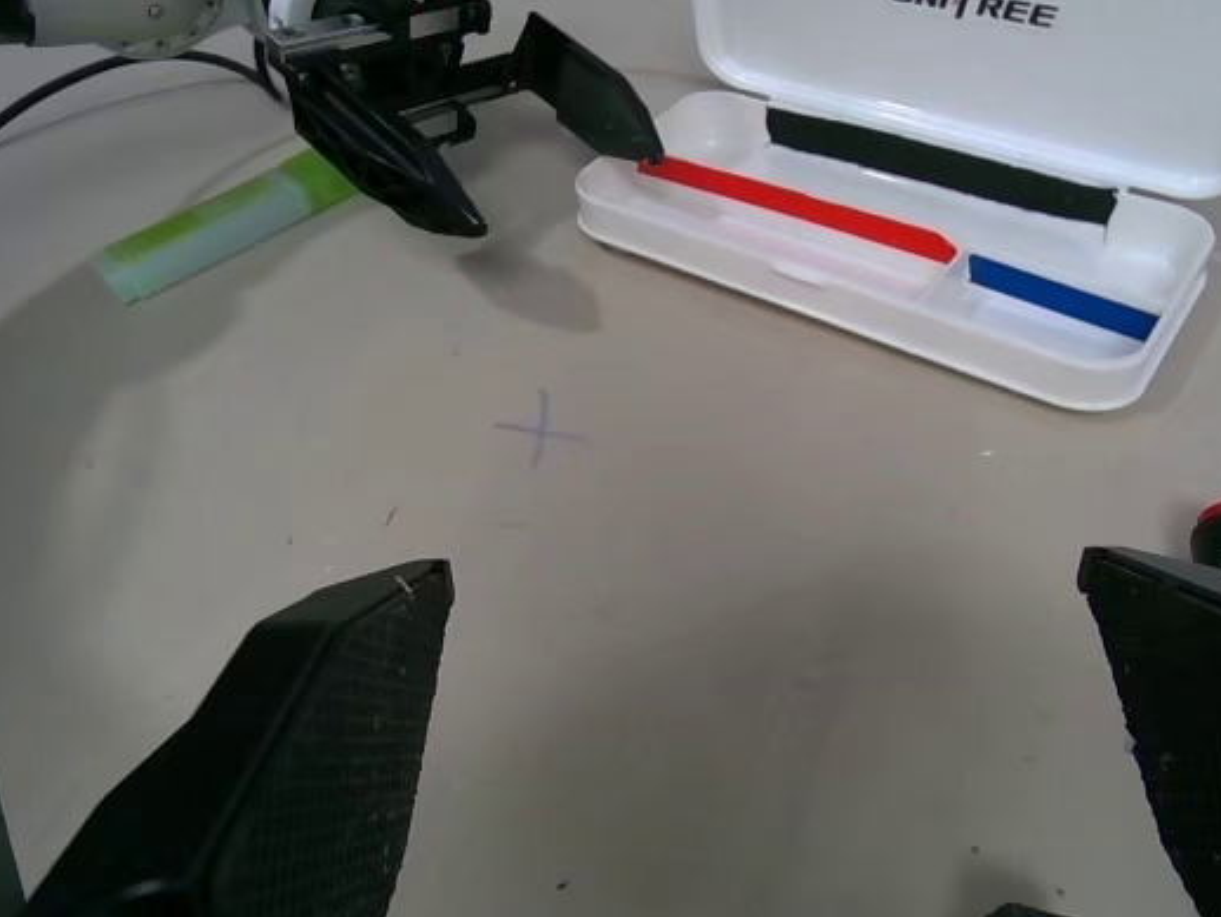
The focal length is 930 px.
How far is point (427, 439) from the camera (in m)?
0.272
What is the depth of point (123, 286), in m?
0.325
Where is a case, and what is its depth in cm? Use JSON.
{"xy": [1127, 69], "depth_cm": 27.1}
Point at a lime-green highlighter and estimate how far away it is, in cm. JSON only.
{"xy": [307, 187], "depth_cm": 35.6}
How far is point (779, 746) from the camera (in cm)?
19.7
